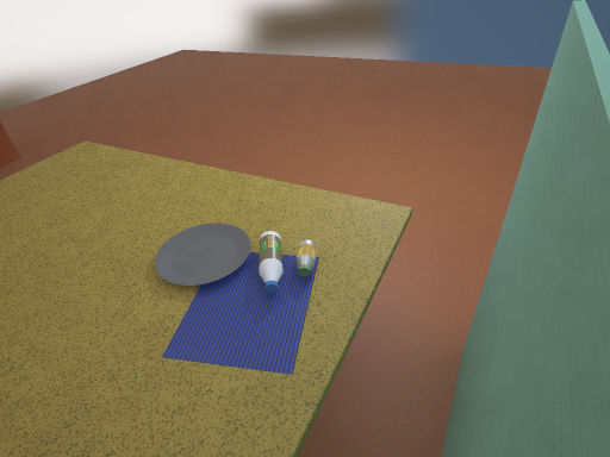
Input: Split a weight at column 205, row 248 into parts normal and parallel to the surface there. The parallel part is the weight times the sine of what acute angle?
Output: 0 degrees
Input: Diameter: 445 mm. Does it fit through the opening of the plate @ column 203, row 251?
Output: No
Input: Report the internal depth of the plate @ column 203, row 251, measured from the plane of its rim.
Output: 14 mm
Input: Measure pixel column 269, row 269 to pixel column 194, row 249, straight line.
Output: 276 mm
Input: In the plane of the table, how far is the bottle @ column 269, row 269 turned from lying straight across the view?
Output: 85 degrees
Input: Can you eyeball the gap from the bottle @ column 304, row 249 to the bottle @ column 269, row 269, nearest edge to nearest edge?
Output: 34 mm
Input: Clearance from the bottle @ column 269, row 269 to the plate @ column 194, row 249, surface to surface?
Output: 26 mm
